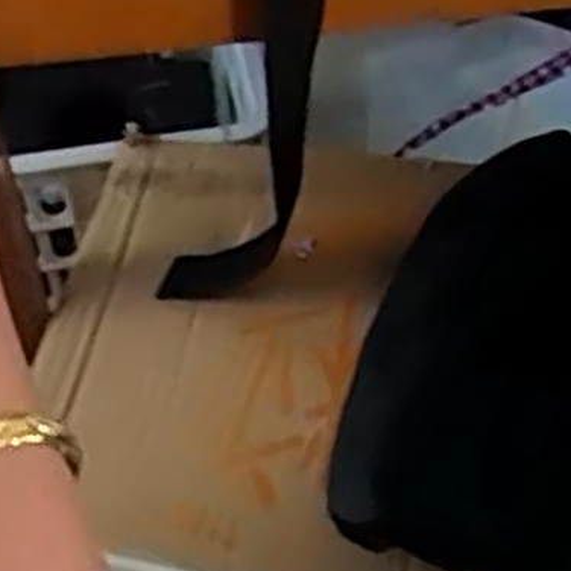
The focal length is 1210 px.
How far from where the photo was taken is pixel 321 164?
0.750m

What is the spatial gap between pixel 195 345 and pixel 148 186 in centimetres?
12.5

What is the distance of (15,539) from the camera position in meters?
0.279

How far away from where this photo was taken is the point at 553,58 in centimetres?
102.5

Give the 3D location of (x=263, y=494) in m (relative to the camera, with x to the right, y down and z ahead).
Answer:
(-0.010, 0.101, 0.603)

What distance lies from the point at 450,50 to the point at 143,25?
2.012ft

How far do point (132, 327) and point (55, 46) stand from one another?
18.4 cm

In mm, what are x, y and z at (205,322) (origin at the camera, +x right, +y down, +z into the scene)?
(-43, 20, 666)

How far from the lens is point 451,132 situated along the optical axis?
1.015 m

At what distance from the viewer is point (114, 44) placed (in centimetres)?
54.9

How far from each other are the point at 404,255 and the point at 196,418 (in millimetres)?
139

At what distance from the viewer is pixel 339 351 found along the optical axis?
634 millimetres

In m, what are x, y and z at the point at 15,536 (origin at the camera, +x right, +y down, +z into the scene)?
(-0.059, 0.055, 0.279)

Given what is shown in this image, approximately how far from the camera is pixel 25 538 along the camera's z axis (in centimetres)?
27.9

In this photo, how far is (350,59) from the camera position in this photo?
45.84 inches

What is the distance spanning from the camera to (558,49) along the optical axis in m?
1.061
